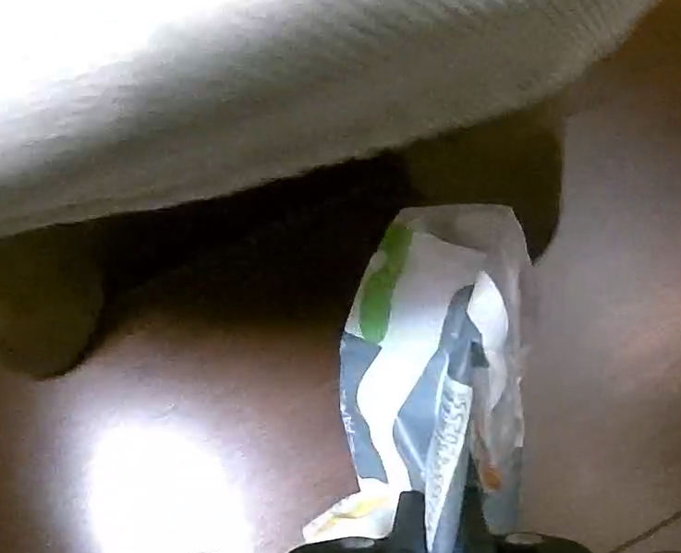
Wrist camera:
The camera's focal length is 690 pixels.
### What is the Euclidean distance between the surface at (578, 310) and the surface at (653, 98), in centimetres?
About 9.2 centimetres

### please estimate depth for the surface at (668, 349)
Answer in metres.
About 0.207 metres

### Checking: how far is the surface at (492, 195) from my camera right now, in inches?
About 8.8 inches

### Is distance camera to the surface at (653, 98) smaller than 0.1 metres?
No

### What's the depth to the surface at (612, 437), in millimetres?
About 200 millimetres

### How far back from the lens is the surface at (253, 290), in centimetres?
About 22.2 centimetres

